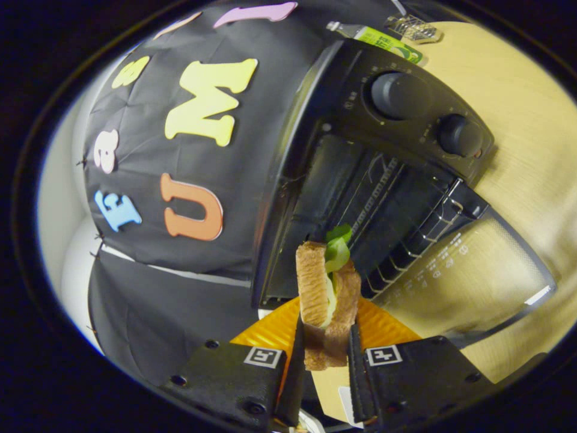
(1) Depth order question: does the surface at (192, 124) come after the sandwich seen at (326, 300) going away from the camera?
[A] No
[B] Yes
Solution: B
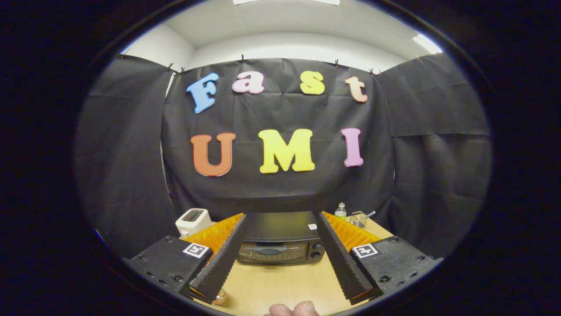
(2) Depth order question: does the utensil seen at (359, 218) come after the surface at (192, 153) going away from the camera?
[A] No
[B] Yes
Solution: A
